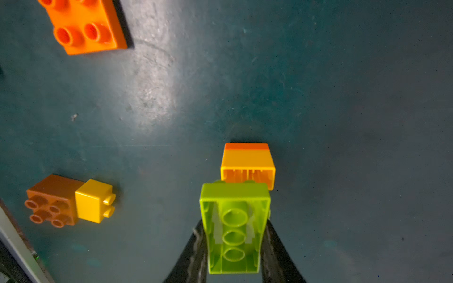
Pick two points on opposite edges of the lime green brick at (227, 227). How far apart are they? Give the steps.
Actual span ≈ 3.1 cm
Endpoints: (203, 227), (265, 227)
Apparent span = 265 - 203 = 62 px
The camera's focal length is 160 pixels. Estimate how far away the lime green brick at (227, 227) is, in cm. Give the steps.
Depth = focal length * actual span / apparent span = 160 * 3.1 / 62 = 8.0 cm
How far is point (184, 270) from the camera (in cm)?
6.4
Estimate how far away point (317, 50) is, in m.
0.100
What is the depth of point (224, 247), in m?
0.088
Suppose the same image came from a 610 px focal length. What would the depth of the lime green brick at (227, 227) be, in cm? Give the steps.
Depth = focal length * actual span / apparent span = 610 * 3.1 / 62 = 30.5 cm
